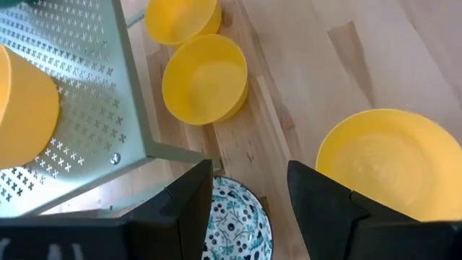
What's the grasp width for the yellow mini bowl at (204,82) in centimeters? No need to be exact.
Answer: 11 centimetres.
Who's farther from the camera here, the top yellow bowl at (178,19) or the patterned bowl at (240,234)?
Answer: The top yellow bowl.
